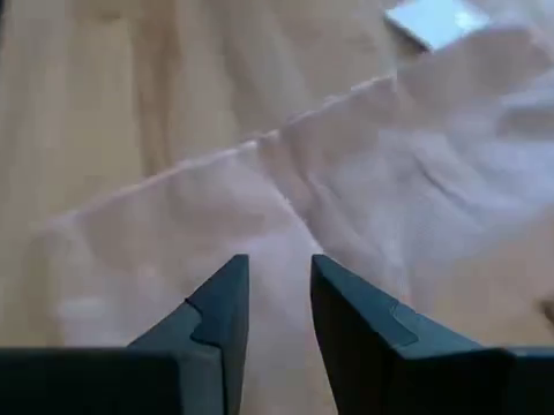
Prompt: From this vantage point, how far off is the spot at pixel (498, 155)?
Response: ~16.0 cm

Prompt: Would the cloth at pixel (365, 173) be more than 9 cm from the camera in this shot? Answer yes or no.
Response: yes

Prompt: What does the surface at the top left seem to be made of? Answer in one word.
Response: Wood

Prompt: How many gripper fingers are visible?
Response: Two fingers

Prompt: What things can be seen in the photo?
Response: A pale, creased cloth on a wooden surface, two dark gripper fingers, a light-coloured flat object at the top and a small dark item at the right edge.

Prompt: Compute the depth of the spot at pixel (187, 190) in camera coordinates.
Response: ~16.7 cm

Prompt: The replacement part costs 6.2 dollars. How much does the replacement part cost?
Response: The replacement part costs 6.2 dollars.

